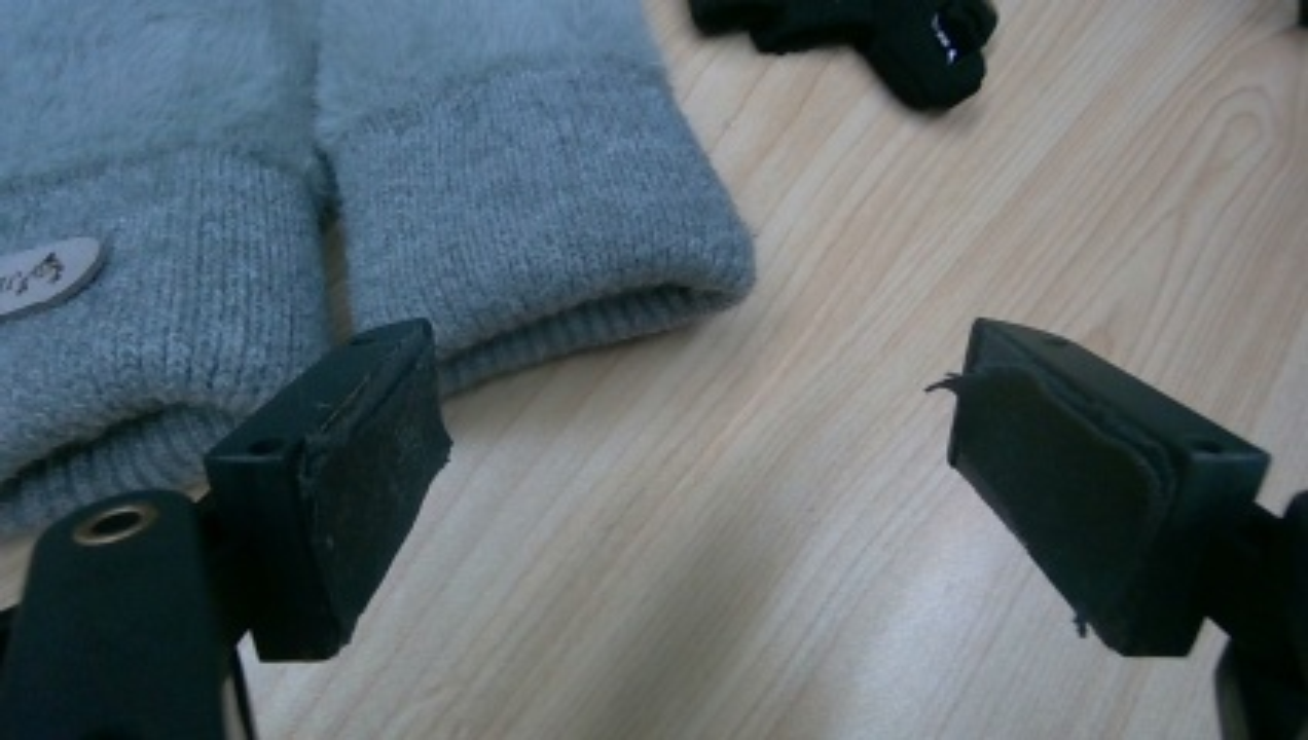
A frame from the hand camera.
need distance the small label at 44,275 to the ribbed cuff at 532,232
9.6 cm.
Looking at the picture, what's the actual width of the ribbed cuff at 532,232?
8.5 cm.
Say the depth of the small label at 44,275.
13.1 cm.
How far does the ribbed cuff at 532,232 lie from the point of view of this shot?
14.1 cm.
